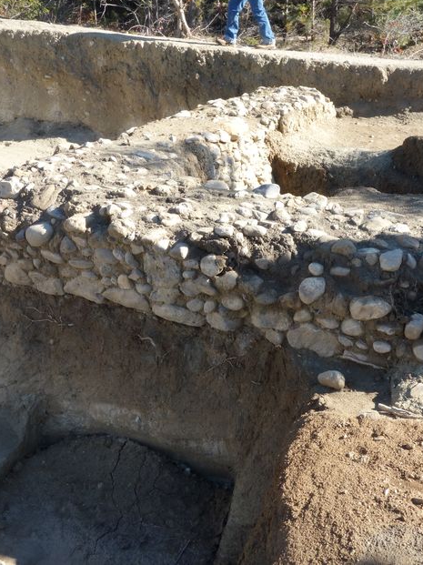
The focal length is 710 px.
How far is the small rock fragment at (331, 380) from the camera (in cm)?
295.3
